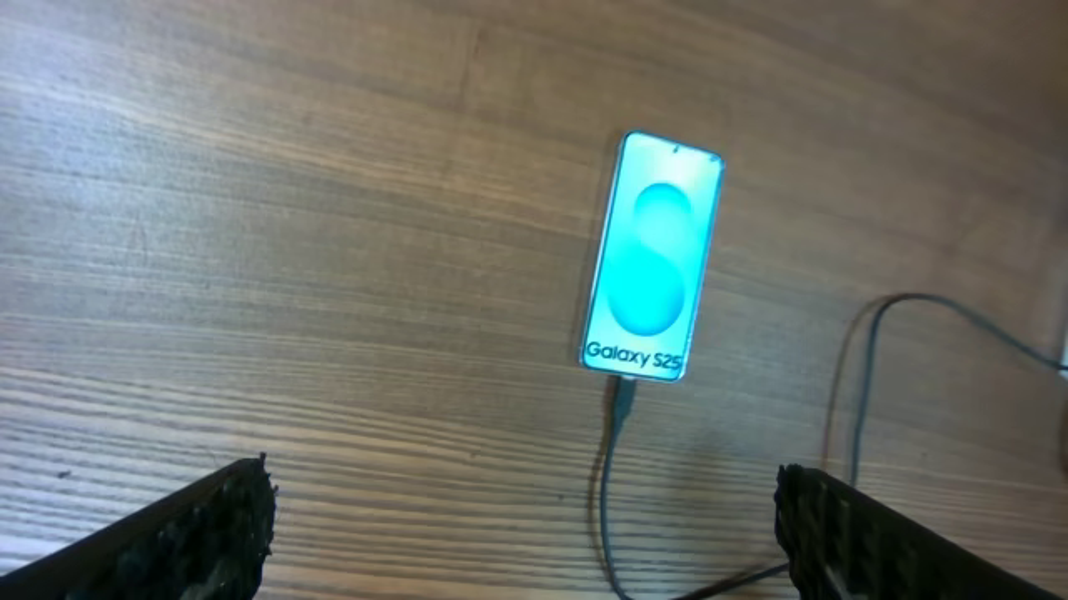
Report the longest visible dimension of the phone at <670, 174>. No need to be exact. 15 cm
